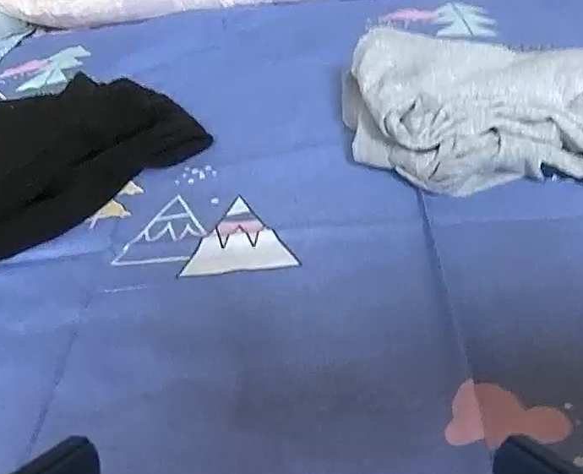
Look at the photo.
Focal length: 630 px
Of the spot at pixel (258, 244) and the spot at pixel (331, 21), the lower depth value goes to the spot at pixel (258, 244).
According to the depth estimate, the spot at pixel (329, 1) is 92.0 cm from the camera.
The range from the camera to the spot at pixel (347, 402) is 32.7 cm.
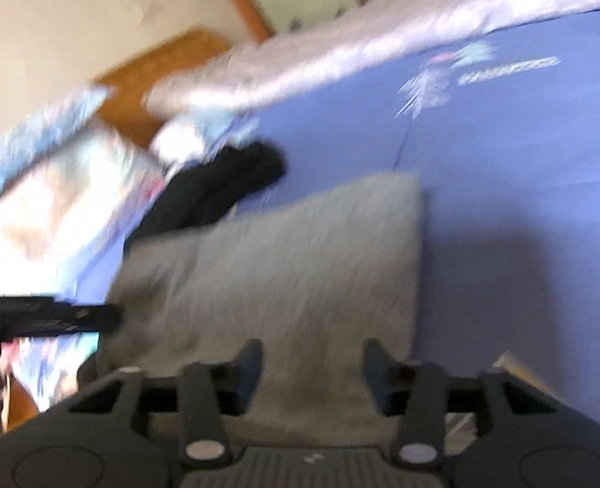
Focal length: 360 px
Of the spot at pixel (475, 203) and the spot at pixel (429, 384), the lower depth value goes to the spot at pixel (429, 384).
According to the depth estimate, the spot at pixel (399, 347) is 19.2 cm from the camera.
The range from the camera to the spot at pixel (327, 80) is 89.0 cm.
